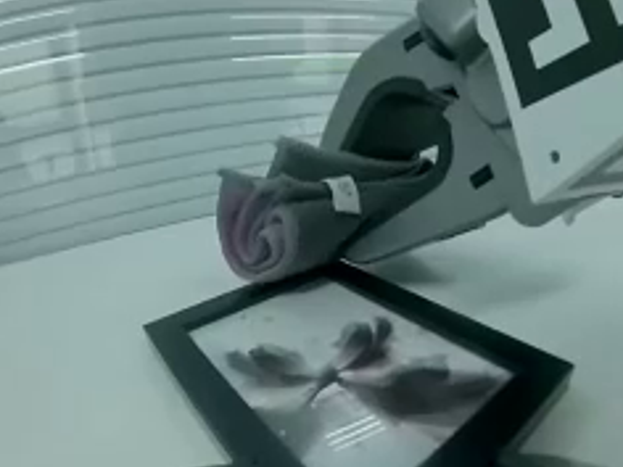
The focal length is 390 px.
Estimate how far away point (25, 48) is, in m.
0.258
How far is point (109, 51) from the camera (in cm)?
30.1
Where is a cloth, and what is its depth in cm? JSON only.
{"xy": [283, 225], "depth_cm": 17.2}
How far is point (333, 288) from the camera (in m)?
0.216
